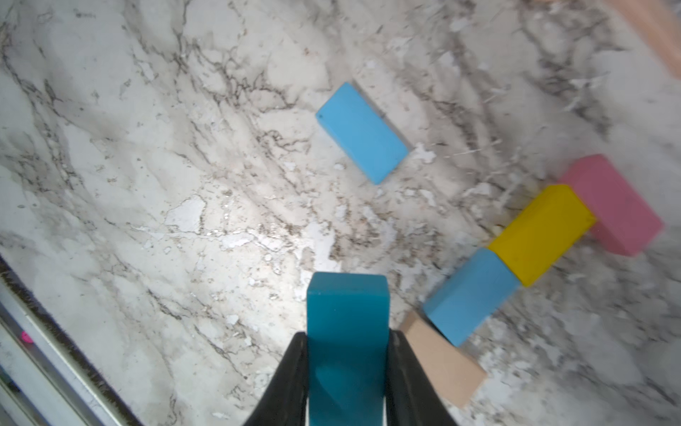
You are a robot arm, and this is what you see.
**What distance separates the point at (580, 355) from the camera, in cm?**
17.2cm

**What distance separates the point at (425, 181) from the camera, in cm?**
16.7cm

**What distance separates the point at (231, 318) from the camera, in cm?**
17.2cm

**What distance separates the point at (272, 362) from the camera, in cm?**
17.4cm

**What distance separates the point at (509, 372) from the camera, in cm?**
17.3cm

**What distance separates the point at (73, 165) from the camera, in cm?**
16.9cm

